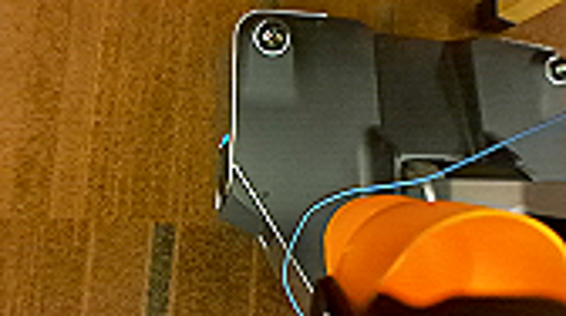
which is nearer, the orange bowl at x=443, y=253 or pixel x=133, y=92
The orange bowl at x=443, y=253.
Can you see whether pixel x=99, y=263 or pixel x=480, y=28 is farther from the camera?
Pixel x=480, y=28.
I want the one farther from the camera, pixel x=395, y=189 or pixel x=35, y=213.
Pixel x=35, y=213.
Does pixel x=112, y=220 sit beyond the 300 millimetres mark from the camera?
Yes.
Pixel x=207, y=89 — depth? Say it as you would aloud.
Seven hundred fourteen millimetres.
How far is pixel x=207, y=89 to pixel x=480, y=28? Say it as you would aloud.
Eight hundred two millimetres.
